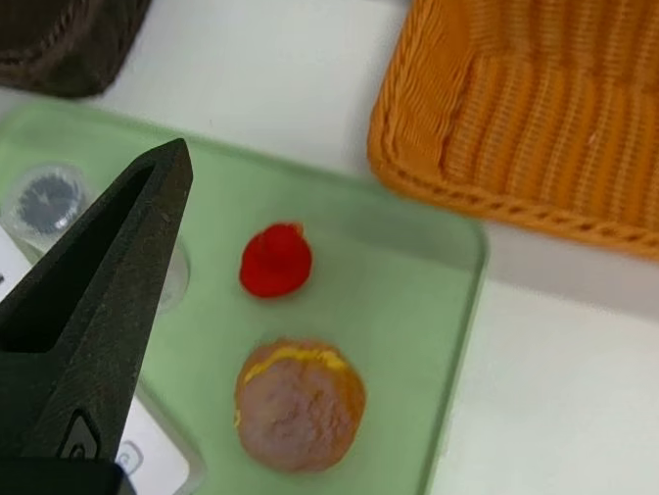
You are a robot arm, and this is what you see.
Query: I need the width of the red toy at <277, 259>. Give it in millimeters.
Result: 44 millimeters wide.
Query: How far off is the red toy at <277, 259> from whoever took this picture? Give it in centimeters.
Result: The depth is 40.1 centimeters.
